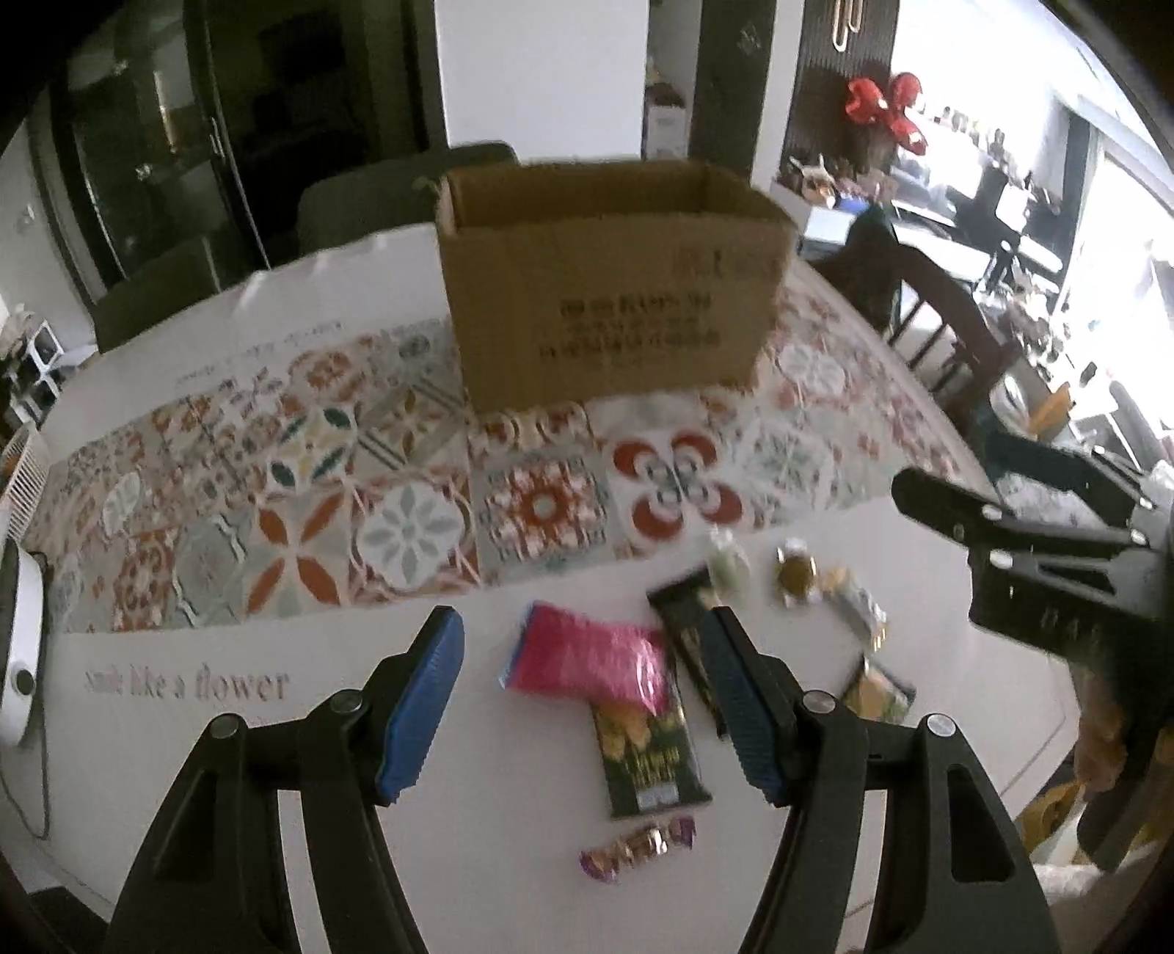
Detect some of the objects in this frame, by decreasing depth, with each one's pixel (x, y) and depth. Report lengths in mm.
dark green chair: [345, 208]; 522 mm
gold wrapped candy: [796, 571]; 249 mm
cardboard box: [576, 282]; 247 mm
dark green snack packet: [681, 605]; 243 mm
pink snack packet: [559, 652]; 212 mm
dark green snack packet: [650, 765]; 193 mm
purple wrapped candy: [604, 864]; 163 mm

